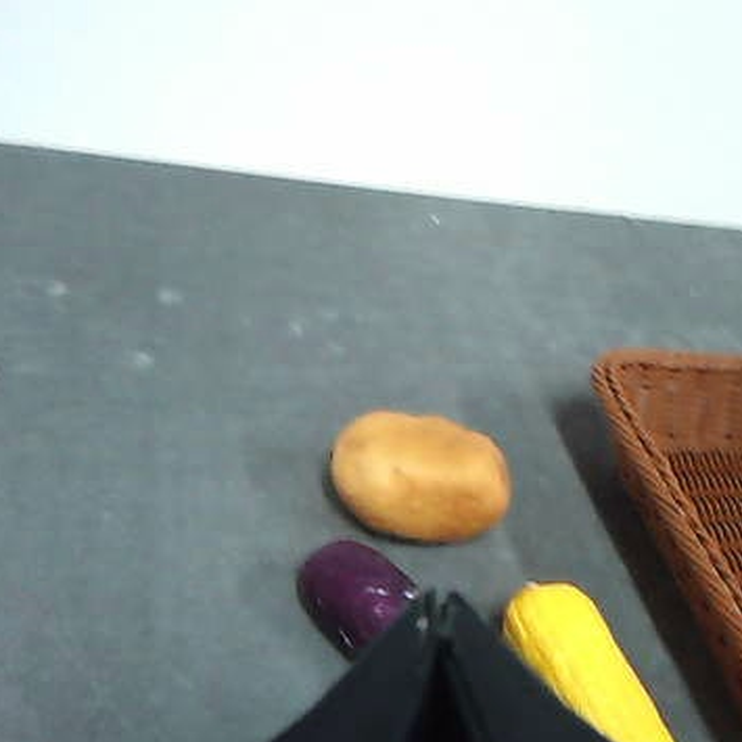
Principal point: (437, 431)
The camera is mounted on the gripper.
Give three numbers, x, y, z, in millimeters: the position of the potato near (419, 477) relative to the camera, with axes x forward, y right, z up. (446, -9, -21)
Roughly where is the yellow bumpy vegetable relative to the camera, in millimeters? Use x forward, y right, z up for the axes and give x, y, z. (403, 51, -86)
